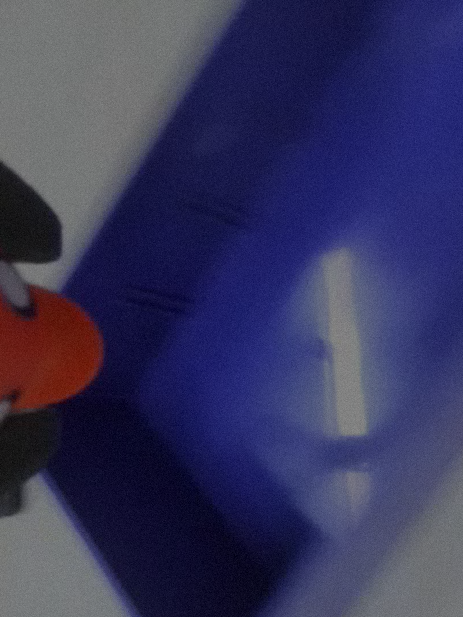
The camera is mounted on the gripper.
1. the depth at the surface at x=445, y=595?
Around 22.6 centimeters.
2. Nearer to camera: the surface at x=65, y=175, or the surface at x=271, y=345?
The surface at x=271, y=345.
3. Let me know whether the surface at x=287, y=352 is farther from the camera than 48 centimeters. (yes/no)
No.
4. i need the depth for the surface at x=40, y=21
Around 35.3 centimeters.
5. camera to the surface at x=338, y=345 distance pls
Around 25.6 centimeters.
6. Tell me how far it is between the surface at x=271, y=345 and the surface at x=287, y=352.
Around 0.6 centimeters.
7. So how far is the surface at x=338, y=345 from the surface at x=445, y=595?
Around 7.9 centimeters.
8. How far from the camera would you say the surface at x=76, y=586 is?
Around 30.2 centimeters.
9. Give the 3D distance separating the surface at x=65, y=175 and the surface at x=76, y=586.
Around 16.1 centimeters.
